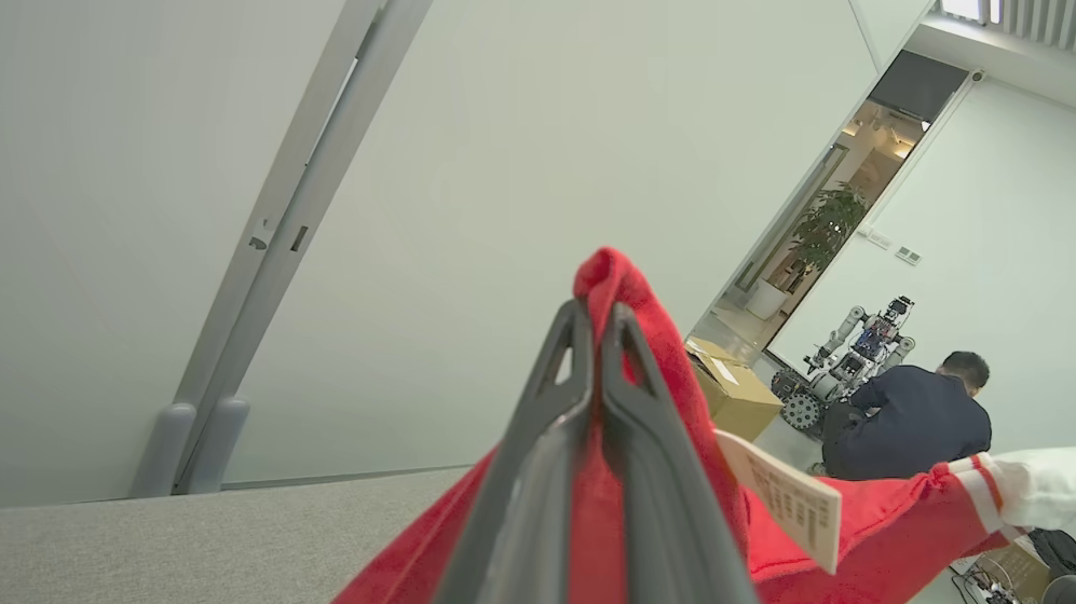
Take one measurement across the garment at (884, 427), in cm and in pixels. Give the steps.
Actual size ≈ 62.2 cm
Edge pixels: (825, 448), (972, 398)
Size in the image = sqrt((972 - 825)^2 + (448 - 398)^2) = 155 px
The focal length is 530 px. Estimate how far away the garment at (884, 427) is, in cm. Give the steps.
Distance from the camera = focal length * actual size / size in the image = 530 * 62.2 / 155 = 212.7 cm
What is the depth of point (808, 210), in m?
4.066
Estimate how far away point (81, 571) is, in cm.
30.6
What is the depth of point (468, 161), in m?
0.697
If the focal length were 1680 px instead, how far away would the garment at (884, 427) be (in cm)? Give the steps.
Distance from the camera = focal length * actual size / size in the image = 1680 * 62.2 / 155 = 674.2 cm
